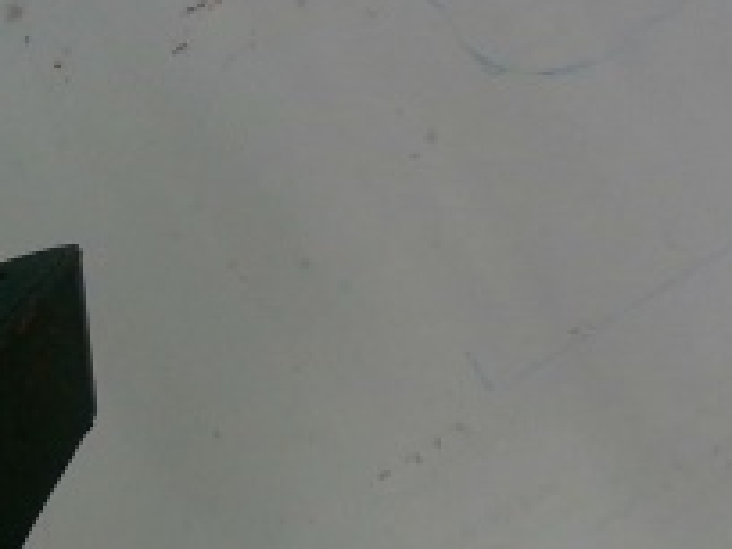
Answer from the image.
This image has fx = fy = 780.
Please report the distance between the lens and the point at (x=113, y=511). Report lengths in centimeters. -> 26.3 cm.
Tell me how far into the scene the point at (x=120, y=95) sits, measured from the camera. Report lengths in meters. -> 0.248 m.
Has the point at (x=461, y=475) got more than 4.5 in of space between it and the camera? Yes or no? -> Yes.
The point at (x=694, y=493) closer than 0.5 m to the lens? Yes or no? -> Yes.
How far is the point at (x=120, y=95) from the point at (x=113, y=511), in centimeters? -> 13.9 cm.
